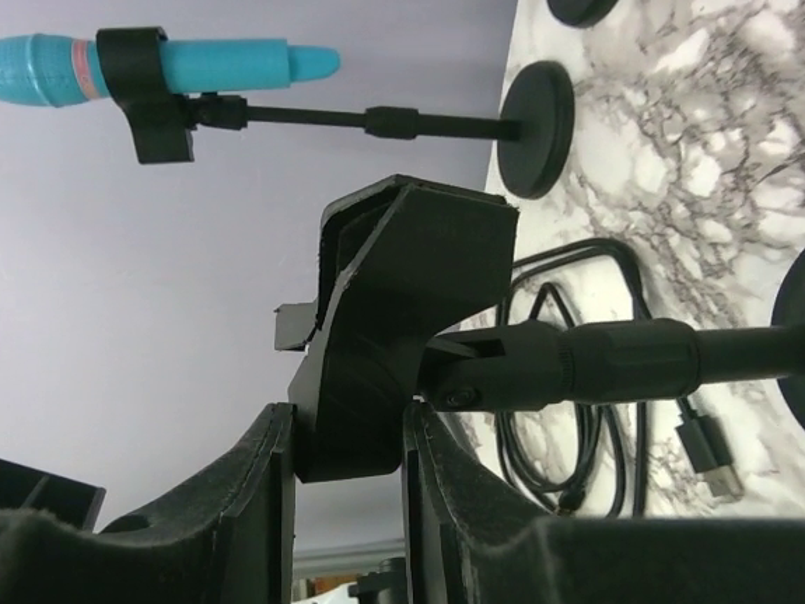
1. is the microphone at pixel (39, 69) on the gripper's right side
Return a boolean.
false
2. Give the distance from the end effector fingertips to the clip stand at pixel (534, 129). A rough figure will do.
37cm
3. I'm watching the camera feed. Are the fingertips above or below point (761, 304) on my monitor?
below
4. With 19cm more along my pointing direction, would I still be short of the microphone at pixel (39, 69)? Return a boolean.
true
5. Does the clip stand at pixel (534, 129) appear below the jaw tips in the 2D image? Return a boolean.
false
